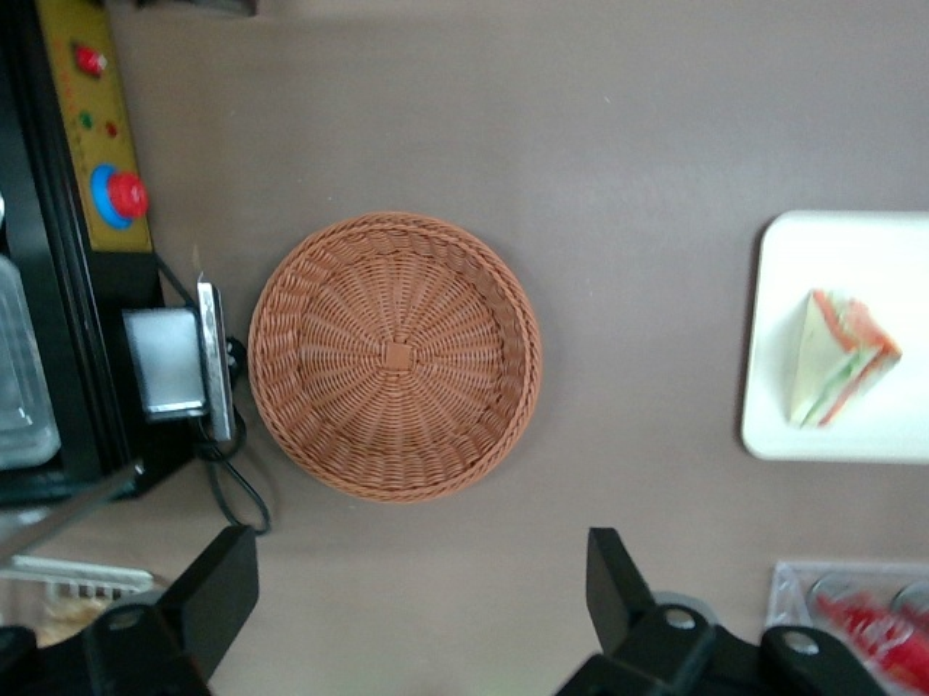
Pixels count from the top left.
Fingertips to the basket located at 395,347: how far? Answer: The gap between the jaw tips and the basket located at 395,347 is about 0.437 m.
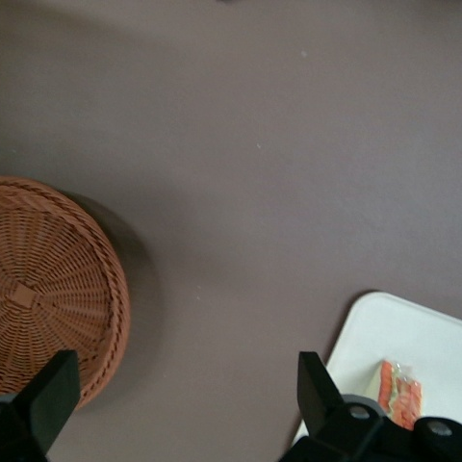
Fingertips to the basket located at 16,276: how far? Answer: The gap between the jaw tips and the basket located at 16,276 is about 0.380 m.
